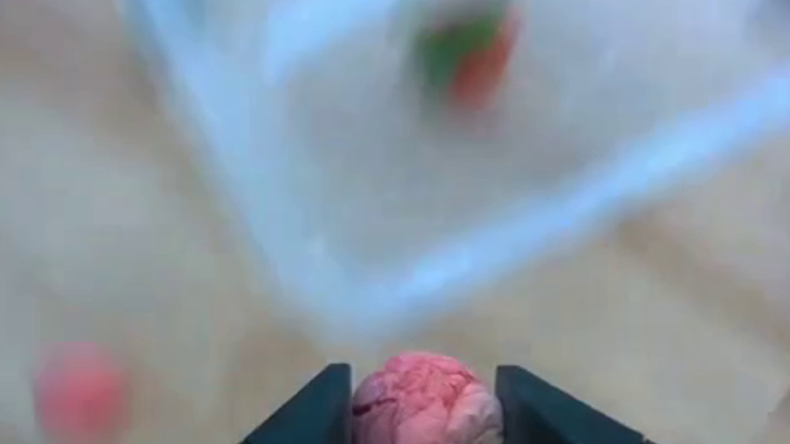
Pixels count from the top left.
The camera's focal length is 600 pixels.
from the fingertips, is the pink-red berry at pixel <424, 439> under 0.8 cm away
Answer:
No
